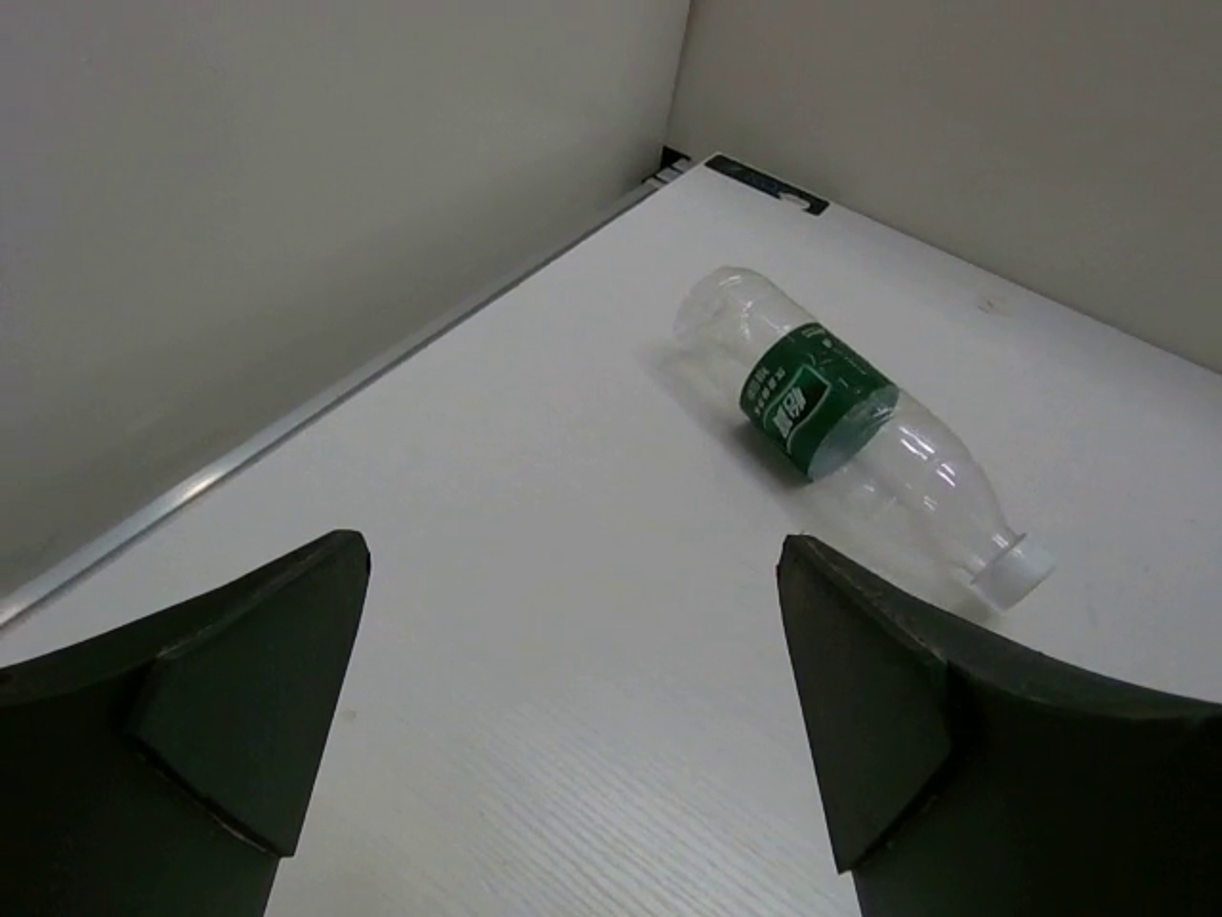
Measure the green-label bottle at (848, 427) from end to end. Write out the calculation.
True size: about 24.3 cm
Edges: (690, 298), (1037, 582)
Apparent size = sqrt((1037 - 690)^2 + (582 - 298)^2) = 448 px
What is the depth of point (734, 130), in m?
0.67
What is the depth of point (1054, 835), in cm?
6.1
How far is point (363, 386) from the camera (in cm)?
39.6
